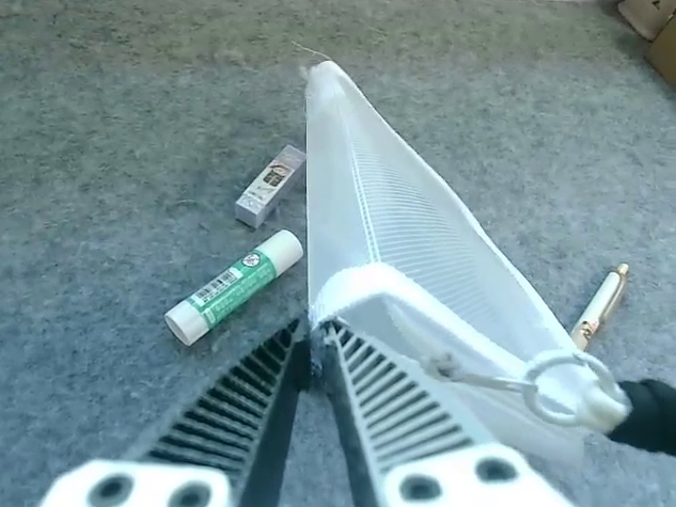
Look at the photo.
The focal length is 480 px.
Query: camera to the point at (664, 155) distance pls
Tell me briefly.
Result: Somewhere near 40.8 cm.
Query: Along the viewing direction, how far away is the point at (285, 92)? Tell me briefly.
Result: Around 34.9 cm.
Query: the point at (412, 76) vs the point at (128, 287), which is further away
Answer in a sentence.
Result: It would be the point at (412, 76).
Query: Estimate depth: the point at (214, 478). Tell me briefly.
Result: Depth: 7.5 cm.
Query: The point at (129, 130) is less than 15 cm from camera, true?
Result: No
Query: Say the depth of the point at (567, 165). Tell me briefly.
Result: Maybe 37.7 cm.
